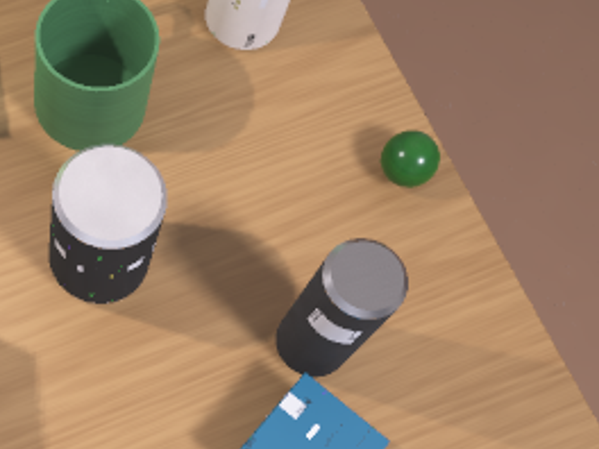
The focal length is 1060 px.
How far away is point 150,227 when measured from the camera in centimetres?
66.8

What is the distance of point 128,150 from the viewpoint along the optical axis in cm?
68.5

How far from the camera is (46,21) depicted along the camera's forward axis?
2.460 feet

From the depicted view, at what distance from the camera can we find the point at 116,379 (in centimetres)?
73.2

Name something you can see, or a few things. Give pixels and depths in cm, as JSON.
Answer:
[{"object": "mug", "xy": [96, 55], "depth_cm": 83.2}, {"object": "can", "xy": [105, 223], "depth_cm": 66.0}]
